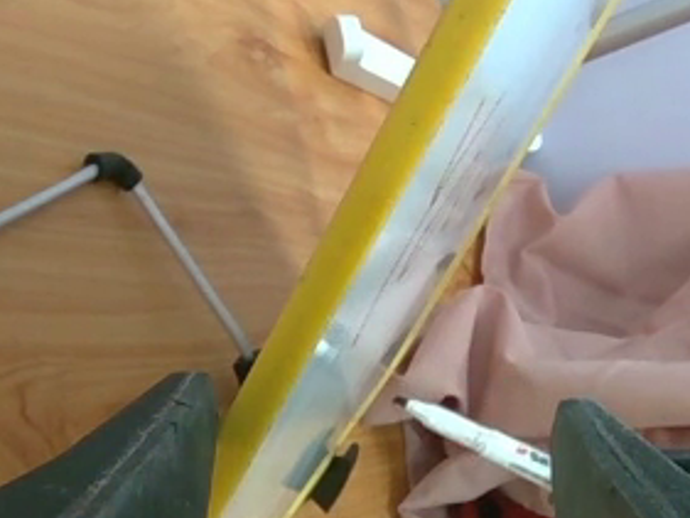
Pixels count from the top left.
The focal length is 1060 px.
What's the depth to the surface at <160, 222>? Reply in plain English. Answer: The camera is separated from the surface at <160, 222> by 43.3 cm.
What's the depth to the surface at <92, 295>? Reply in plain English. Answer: The camera is separated from the surface at <92, 295> by 38.5 cm.
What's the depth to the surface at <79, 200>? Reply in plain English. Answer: The camera is separated from the surface at <79, 200> by 39.8 cm.
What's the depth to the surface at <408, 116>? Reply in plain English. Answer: The camera is separated from the surface at <408, 116> by 12.6 cm.
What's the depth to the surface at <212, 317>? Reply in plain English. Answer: The camera is separated from the surface at <212, 317> by 44.9 cm.
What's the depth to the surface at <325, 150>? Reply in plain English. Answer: The camera is separated from the surface at <325, 150> by 60.6 cm.
